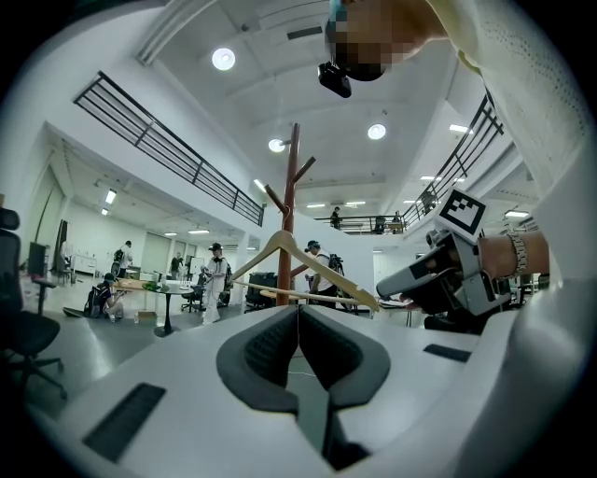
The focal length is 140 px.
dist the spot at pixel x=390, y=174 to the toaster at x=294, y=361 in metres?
not in frame
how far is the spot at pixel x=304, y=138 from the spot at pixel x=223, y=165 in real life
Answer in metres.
3.12 m
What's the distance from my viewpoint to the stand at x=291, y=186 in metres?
0.41 m
